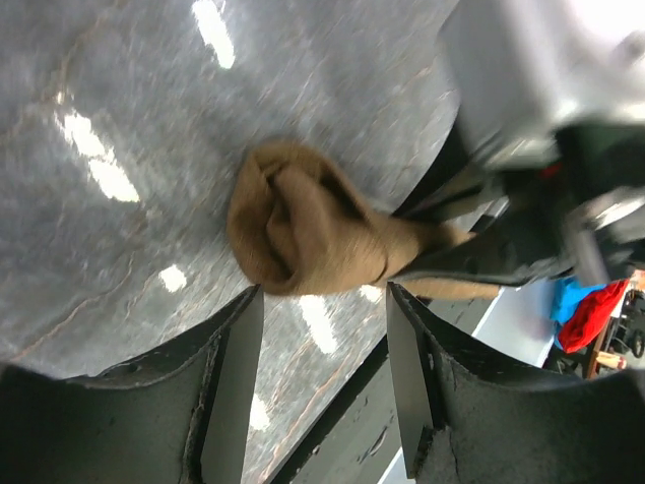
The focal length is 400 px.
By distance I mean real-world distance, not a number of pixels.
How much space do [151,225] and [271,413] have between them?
0.132 m

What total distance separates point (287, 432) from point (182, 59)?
0.681 ft

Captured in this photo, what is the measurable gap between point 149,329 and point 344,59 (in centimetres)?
15.8

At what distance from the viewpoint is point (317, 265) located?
0.158 meters

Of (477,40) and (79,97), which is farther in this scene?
(79,97)

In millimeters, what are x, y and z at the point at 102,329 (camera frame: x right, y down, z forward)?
(-79, 32, 143)

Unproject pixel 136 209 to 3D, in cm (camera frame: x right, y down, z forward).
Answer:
(-6.7, -1.1, 14.3)

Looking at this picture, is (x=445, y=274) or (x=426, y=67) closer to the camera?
(x=445, y=274)

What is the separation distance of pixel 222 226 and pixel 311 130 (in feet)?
0.218

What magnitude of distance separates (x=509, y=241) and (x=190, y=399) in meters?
0.115

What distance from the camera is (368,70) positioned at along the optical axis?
22.0cm

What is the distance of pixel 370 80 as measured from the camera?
223 millimetres

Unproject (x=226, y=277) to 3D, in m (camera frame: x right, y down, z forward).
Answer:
(-0.043, 0.016, 0.179)

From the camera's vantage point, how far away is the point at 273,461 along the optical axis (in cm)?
23.6

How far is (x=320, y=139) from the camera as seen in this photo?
20.4 centimetres

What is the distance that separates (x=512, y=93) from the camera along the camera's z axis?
0.082 metres

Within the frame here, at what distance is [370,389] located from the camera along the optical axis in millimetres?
305

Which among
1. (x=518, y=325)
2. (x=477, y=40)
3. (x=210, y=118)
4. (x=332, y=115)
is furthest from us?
(x=518, y=325)

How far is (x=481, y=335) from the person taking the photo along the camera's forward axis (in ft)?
1.577

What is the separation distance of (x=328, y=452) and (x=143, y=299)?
0.635 feet

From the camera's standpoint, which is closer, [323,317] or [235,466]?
[235,466]

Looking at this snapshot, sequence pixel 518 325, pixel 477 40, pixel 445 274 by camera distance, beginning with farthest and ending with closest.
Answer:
pixel 518 325 → pixel 445 274 → pixel 477 40

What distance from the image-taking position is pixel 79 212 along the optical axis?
13.0 centimetres
